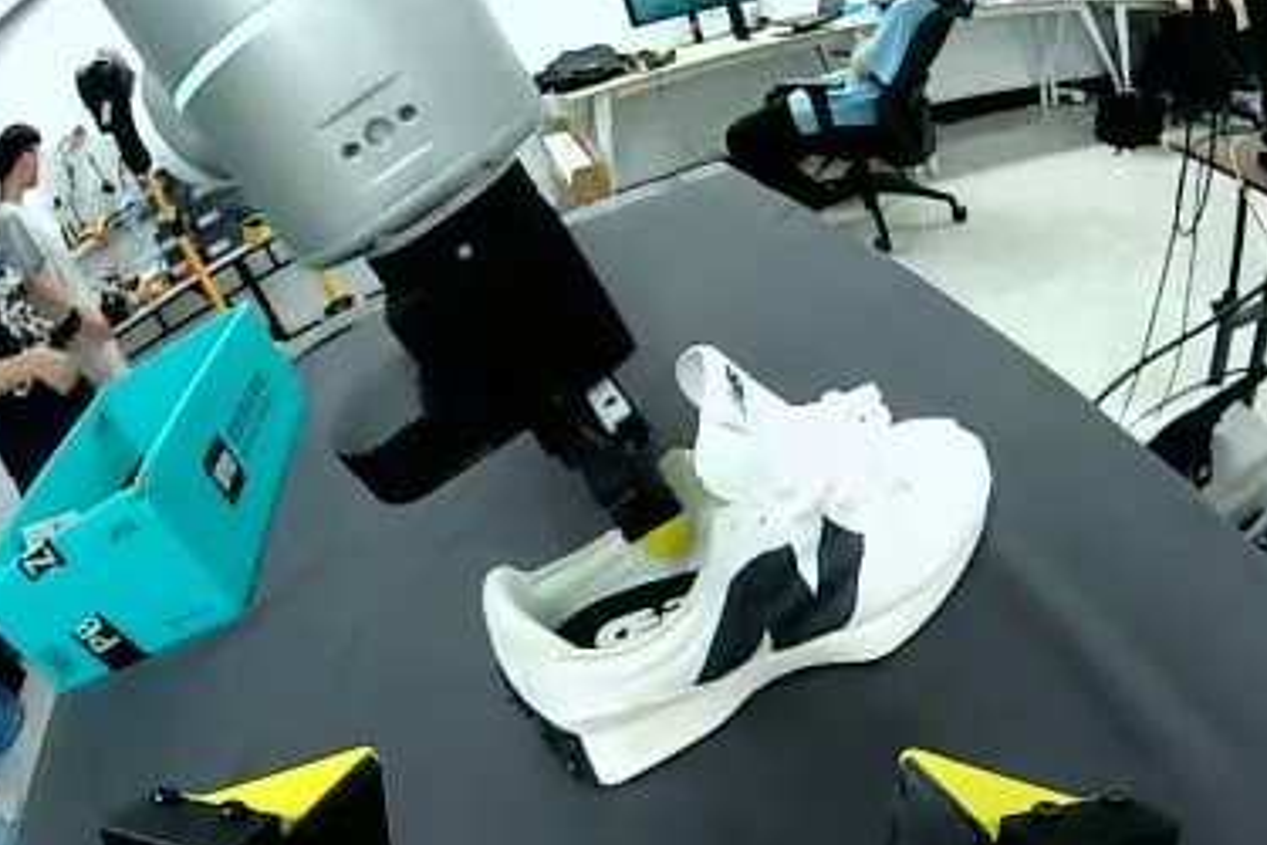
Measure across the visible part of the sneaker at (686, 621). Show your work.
Physical size ≈ 24.2 cm
Edges: (565, 756), (880, 407)
Size in the image = sqrt((880 - 565)^2 + (756 - 407)^2) = 470 px
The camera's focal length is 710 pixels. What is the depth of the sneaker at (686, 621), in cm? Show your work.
Distance from the camera = focal length * physical size / size in the image = 710 * 24.2 / 470 = 36.6 cm
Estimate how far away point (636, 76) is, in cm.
243.8
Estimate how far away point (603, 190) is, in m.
2.572
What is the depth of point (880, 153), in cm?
216.5
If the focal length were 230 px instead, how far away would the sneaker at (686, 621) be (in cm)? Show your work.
Distance from the camera = focal length * physical size / size in the image = 230 * 24.2 / 470 = 11.8 cm
